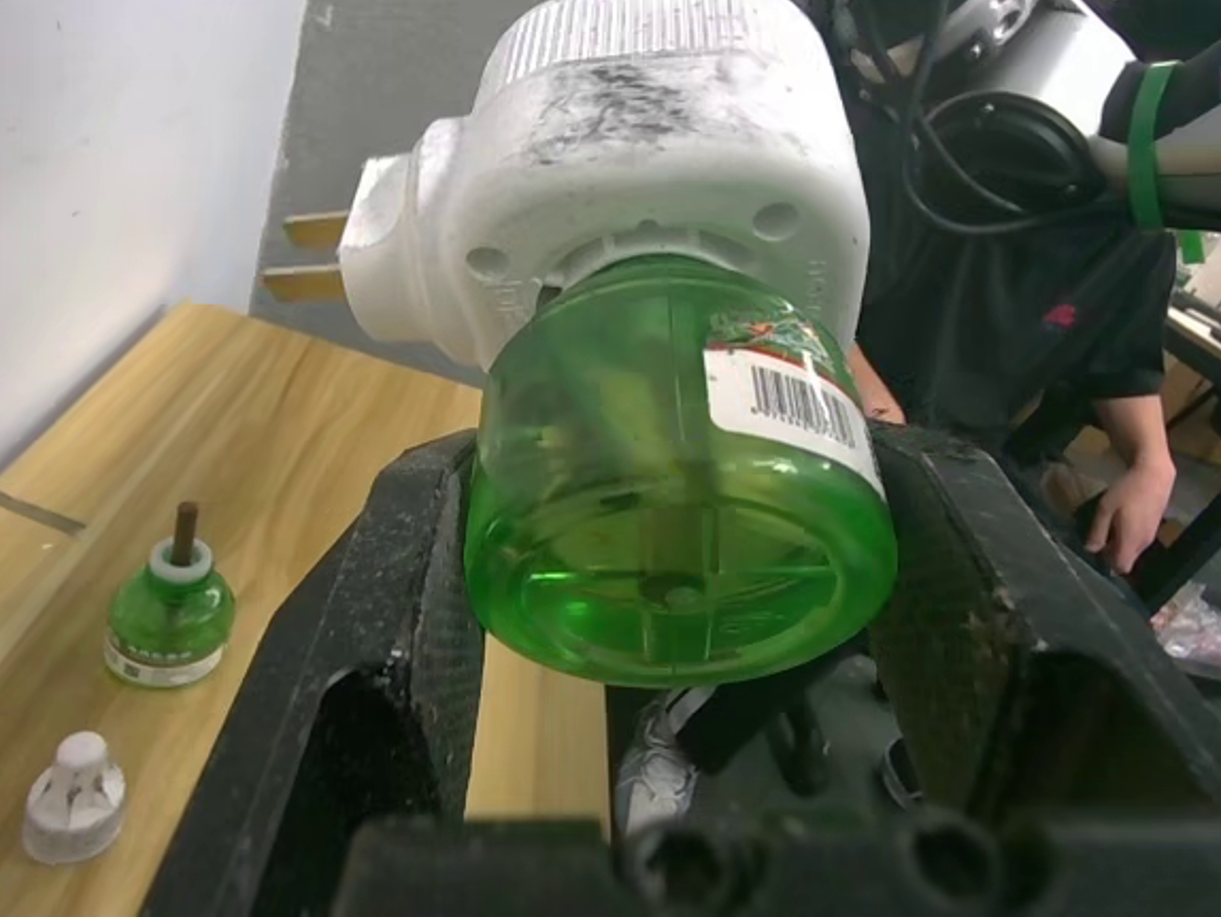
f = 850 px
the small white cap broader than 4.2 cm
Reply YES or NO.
NO

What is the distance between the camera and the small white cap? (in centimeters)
approx. 24.2 cm

